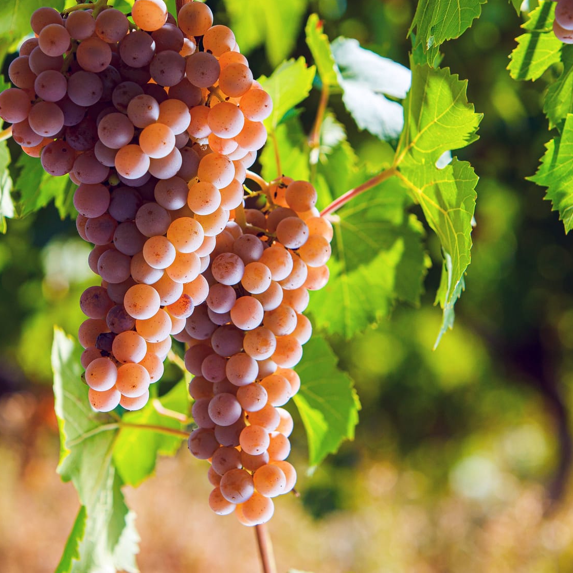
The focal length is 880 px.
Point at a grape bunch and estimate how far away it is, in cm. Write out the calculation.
Pixel: (139, 167)
Edges: (136, 1), (145, 401)
Span in pixels = √((145 - 136)² + (401 - 1)²) = 400 px
Physical span ≈ 17.1 cm
Distance from the camera = focal length · physical span / span in pixels = 880 · 17.1 / 400 = 37.6 cm
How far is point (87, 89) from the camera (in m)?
0.367
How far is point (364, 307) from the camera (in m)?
0.546
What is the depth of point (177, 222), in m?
0.378
